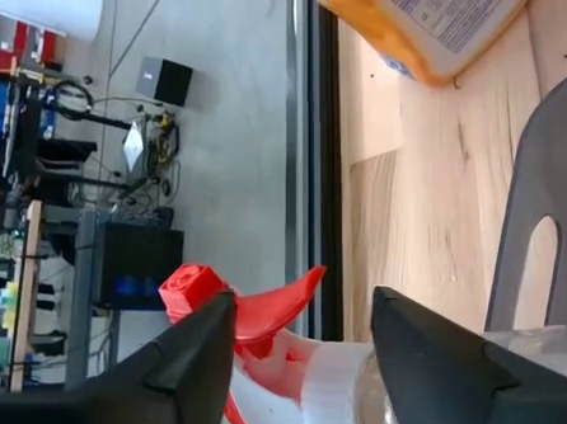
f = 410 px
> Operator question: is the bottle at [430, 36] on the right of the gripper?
yes
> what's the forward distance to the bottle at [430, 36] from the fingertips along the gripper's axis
0.120 metres
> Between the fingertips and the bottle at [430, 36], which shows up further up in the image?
the bottle at [430, 36]
